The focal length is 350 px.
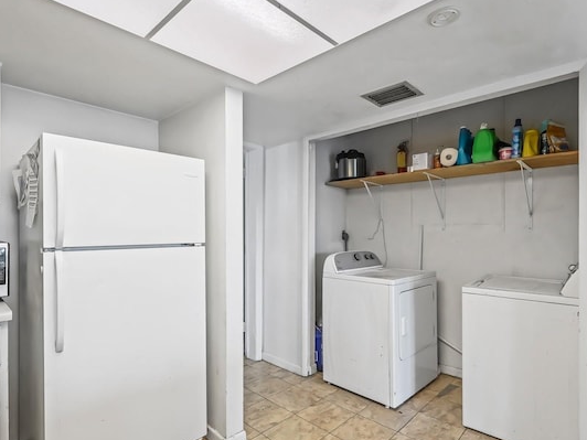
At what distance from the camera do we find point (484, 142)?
2502 millimetres

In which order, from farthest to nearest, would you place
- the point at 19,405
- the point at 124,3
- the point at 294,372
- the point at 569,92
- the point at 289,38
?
the point at 294,372
the point at 569,92
the point at 19,405
the point at 289,38
the point at 124,3

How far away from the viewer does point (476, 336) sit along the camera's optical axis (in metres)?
2.22

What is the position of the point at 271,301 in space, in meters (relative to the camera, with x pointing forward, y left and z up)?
(3.45, 0.21, -0.81)

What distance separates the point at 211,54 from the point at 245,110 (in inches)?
31.0

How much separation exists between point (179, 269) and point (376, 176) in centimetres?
186

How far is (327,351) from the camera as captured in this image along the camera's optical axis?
2939 millimetres

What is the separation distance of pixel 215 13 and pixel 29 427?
2.20 metres

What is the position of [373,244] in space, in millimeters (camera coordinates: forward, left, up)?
(3527, -805, -249)

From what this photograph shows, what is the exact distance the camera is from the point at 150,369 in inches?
70.6

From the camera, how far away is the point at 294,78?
2.02 m

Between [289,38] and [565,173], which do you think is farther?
[565,173]

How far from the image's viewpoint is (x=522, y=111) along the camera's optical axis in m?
2.70

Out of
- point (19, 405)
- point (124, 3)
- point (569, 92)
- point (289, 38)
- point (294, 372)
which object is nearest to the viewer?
point (124, 3)

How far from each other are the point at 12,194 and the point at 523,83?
3.02 metres

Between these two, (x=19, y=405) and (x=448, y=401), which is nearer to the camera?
(x=19, y=405)

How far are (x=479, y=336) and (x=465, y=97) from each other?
150 centimetres

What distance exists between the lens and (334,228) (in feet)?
11.8

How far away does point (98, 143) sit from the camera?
5.51ft

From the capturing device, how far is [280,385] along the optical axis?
2922 mm

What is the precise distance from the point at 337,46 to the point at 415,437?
90.1 inches

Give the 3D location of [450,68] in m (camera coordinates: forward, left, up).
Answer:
(1.90, -0.84, 0.80)
